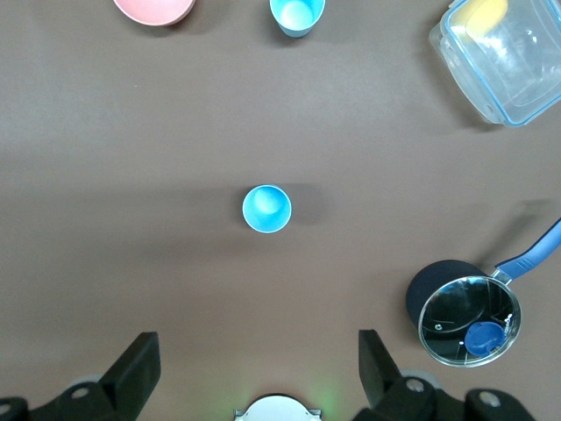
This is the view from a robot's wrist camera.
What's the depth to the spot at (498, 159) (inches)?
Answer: 23.0 in
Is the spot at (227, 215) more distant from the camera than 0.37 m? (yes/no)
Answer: yes
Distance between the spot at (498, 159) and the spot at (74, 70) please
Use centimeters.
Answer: 74.3 cm
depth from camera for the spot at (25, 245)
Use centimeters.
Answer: 64.8 cm
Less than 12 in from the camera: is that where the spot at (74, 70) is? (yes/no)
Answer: no
